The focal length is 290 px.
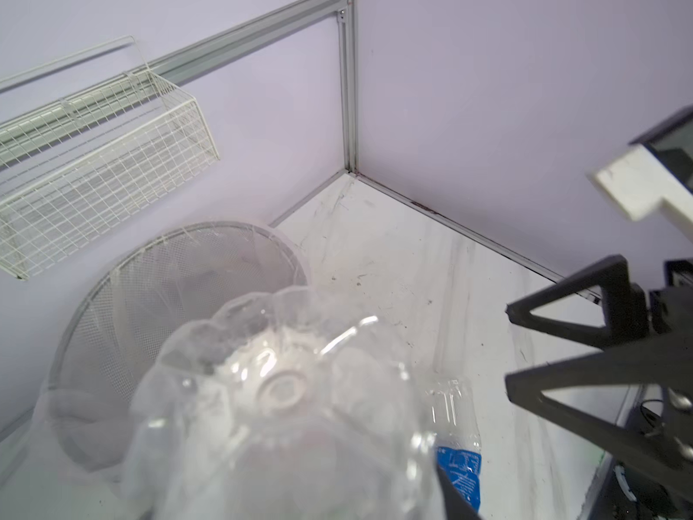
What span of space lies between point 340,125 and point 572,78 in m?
0.494

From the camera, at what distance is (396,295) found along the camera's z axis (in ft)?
2.038

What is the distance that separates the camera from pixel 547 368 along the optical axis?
16.4 centimetres

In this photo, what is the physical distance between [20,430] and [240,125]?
0.676 m

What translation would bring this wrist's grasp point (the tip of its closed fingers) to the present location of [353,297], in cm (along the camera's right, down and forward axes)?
(2.3, 2.4, 52.8)

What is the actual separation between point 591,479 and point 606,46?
22.00 inches

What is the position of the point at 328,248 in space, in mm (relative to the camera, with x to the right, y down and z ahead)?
(-47, -25, 702)

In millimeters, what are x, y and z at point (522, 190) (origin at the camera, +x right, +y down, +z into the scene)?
(356, -134, 646)

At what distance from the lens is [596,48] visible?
456mm

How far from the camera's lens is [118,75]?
384 mm

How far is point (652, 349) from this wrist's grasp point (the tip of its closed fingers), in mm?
147

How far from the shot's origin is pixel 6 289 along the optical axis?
399 mm

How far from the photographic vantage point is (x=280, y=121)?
65.0 cm

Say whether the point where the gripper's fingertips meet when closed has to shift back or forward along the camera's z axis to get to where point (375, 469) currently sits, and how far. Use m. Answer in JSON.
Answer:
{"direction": "back", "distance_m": 0.024}

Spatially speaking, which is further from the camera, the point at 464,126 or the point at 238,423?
the point at 464,126

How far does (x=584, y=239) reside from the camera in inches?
24.63

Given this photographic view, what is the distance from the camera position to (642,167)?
15.6 cm

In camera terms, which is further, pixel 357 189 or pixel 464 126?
pixel 357 189

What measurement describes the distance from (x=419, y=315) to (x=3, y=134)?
676 millimetres

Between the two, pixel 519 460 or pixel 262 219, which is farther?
pixel 262 219

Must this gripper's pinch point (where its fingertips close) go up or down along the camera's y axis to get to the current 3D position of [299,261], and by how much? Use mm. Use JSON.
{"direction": "up", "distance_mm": 49}

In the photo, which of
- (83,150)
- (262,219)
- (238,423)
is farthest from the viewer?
(262,219)

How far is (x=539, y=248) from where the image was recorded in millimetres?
697

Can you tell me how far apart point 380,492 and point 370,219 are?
2.327 ft

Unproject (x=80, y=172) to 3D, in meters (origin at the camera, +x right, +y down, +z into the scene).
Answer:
(-0.399, -0.122, 0.393)

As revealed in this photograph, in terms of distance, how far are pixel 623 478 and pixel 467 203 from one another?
51.1cm

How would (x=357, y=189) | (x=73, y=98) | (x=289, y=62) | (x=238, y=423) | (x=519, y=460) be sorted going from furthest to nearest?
(x=357, y=189) > (x=289, y=62) > (x=519, y=460) > (x=73, y=98) > (x=238, y=423)
